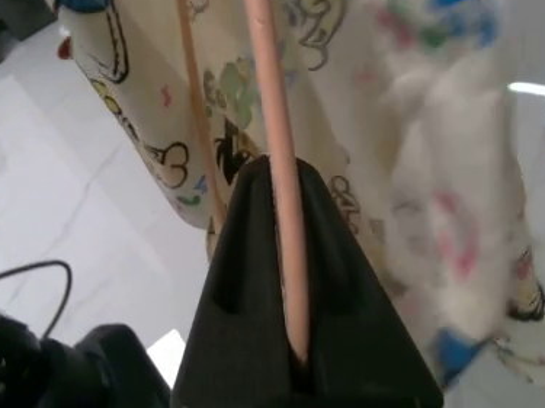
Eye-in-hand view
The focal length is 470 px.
From where the picture was taken, pixel (163, 280) is about 1.42 m away.
From where the picture was taken, pixel (128, 369) is about 0.45 m away.
From where the picture was taken, pixel (74, 360) is about 0.41 m away.
